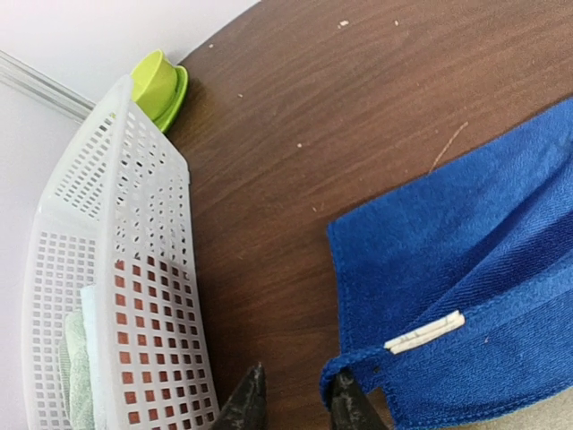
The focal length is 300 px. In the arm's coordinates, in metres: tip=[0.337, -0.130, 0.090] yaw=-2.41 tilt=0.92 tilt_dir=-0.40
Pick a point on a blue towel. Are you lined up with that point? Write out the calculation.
Blue towel: pixel (472, 239)
Where the gripper would land, going straight down: (364, 362)
Offset right in the image ≈ 0.067 m
Offset up in the image ≈ 0.062 m
Image right, in the arm's axes = (cos(yaw), sin(yaw)) = (cos(-2.41), sin(-2.41)) = (-0.744, -0.668)
Image up, in the arm's axes = (-sin(yaw), cos(yaw)) = (0.668, -0.744)
Move = offset right × image right + offset up × image up = 0.067 × (-0.744, -0.668) + 0.062 × (0.668, -0.744) = (-0.008, -0.091) m
Goal = tip + move = (0.337, -0.130) + (-0.008, -0.091) = (0.329, -0.221) m
Length of the move = √((-0.008)² + (-0.091)²) = 0.091 m
Lined up (within 0.02 m)? 0.091 ≥ 0.02, so no
